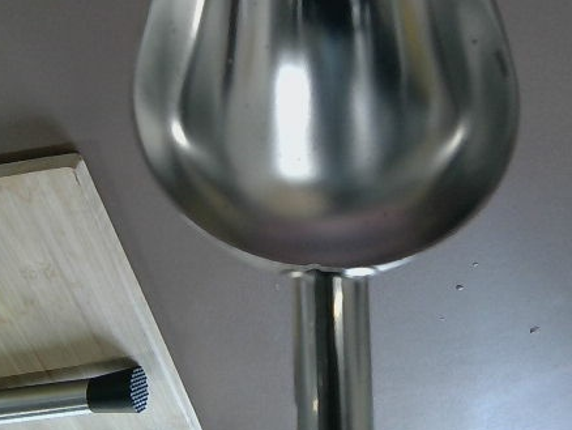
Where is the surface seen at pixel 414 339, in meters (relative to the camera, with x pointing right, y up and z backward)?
(0.096, -0.092, -0.451)

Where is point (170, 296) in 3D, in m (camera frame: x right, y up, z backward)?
(-0.080, -0.056, -0.420)

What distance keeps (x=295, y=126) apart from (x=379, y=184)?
0.068 feet

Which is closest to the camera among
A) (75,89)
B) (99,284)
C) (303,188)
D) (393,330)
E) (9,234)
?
(303,188)

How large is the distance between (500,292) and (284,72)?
348 mm

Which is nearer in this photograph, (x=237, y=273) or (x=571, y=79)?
(x=571, y=79)

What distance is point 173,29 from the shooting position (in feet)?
0.44

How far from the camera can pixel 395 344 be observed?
45.5cm

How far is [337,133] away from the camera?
0.12 m

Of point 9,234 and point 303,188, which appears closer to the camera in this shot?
point 303,188

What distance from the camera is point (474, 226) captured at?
38.8 centimetres

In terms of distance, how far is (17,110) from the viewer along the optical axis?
332 mm

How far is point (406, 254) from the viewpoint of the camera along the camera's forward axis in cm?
12.7

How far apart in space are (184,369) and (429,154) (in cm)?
38.0

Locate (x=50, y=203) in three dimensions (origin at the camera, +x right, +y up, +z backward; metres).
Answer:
(-0.138, 0.007, -0.351)

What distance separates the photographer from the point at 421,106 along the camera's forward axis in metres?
0.13

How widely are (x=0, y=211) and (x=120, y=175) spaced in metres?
0.07

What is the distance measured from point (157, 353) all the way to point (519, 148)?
0.916ft

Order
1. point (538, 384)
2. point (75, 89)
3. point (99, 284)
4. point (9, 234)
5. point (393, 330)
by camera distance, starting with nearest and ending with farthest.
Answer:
point (75, 89), point (9, 234), point (99, 284), point (393, 330), point (538, 384)

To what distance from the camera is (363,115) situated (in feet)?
0.40

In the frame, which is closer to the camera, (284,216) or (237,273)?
(284,216)

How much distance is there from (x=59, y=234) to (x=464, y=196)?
0.29m

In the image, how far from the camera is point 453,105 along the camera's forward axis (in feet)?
0.42
